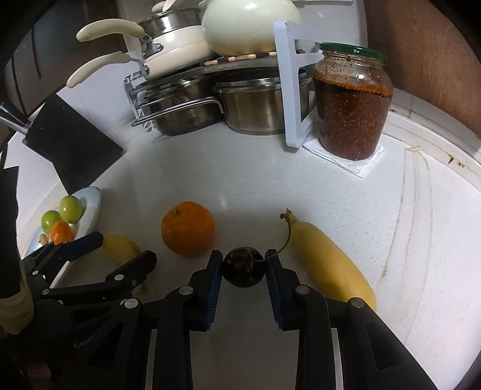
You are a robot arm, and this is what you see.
Question: Assuming the axes x forward, y left, z up, what is the location of the banana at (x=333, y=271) in millimeters relative to the camera?
Answer: (103, -57, -42)

